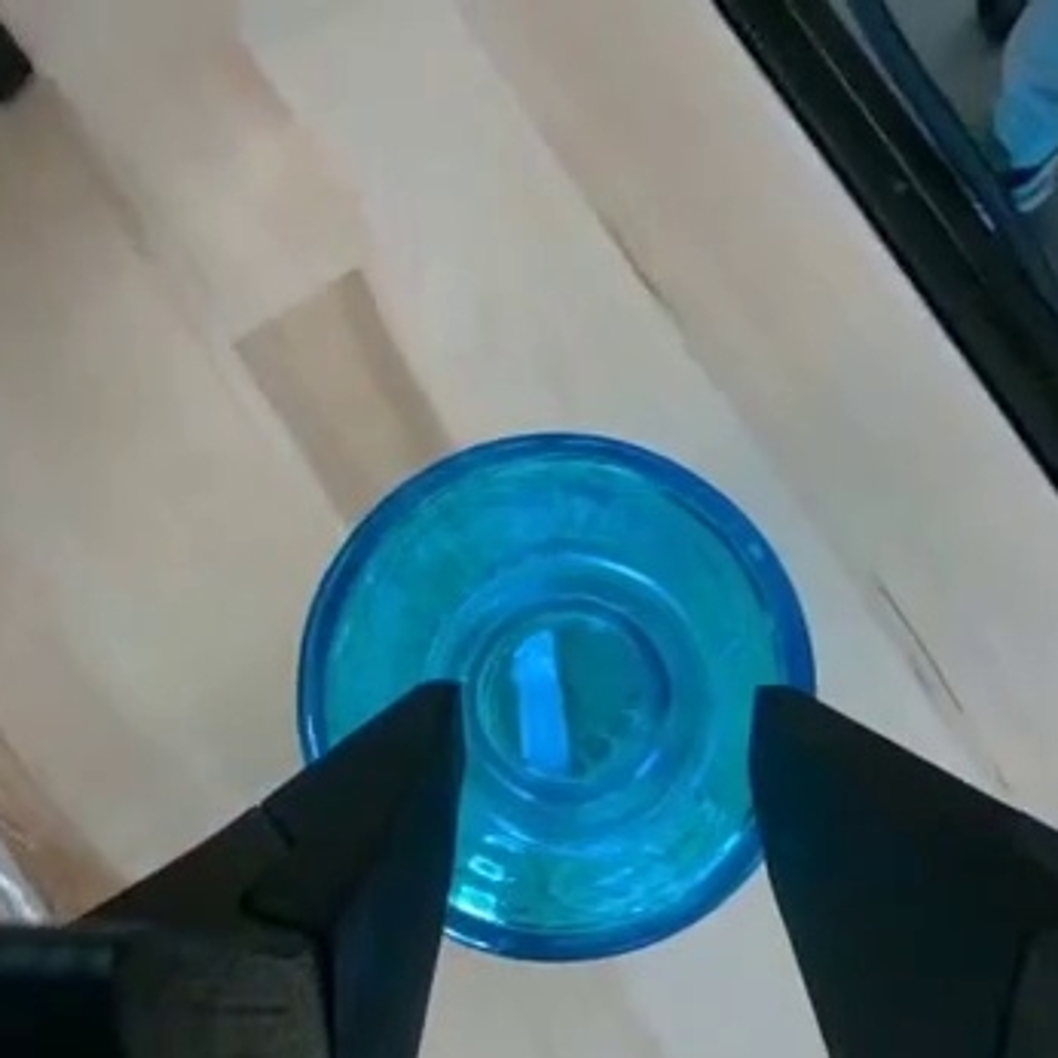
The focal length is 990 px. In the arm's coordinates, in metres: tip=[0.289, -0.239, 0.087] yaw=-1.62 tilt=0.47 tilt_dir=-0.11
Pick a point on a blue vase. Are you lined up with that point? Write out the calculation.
Blue vase: at (558, 698)
Spot straight below the gripper: (605, 724)
Error right in the image: about -0.006 m
Error up in the image: about 0.003 m
Image right, in the arm's axes = (cos(yaw), sin(yaw)) = (cos(-1.62), sin(-1.62)) = (-0.049, -0.999)
Image up, in the arm's axes = (-sin(yaw), cos(yaw)) = (0.999, -0.049)
Move = error right * image right + error up * image up = -0.006 * (-0.049, -0.999) + 0.003 * (0.999, -0.049) = (0.003, 0.006) m
New position = tip + move = (0.289, -0.239) + (0.003, 0.006) = (0.292, -0.233) m
Length of the move = sqrt(0.003^2 + 0.006^2) = 0.007 m
Lined up (within 0.02 m)? 0.007 < 0.02, so yes
